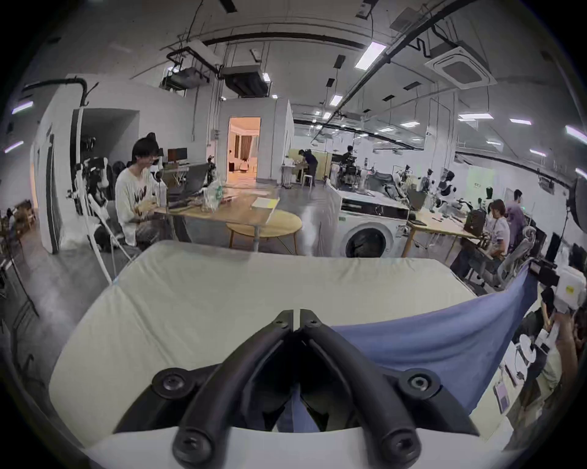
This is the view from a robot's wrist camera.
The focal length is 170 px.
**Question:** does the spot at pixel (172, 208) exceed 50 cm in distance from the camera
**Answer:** Yes

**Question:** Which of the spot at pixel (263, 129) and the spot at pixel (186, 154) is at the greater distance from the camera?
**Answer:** The spot at pixel (263, 129)

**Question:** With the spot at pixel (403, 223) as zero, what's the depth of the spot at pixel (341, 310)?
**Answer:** Around -58.6 cm

